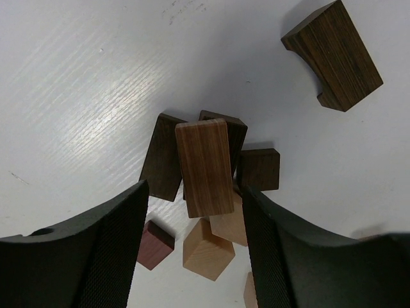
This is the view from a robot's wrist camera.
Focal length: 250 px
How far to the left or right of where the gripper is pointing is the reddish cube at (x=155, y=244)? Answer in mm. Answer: For the reddish cube at (x=155, y=244): 33 mm to the left.
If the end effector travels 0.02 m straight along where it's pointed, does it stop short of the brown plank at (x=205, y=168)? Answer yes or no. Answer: no
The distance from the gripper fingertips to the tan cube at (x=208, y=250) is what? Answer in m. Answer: 0.067 m away.
